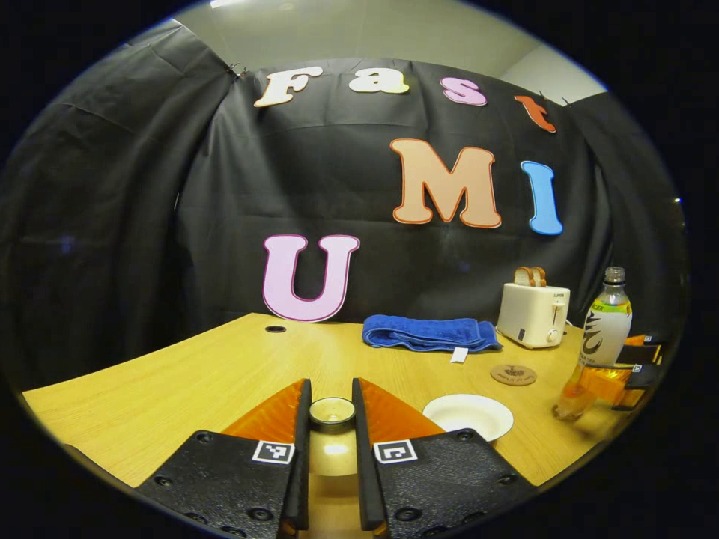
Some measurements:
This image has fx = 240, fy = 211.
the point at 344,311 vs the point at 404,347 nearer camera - the point at 404,347
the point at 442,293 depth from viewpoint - 67.2 centimetres
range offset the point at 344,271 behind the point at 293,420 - 59.8 centimetres
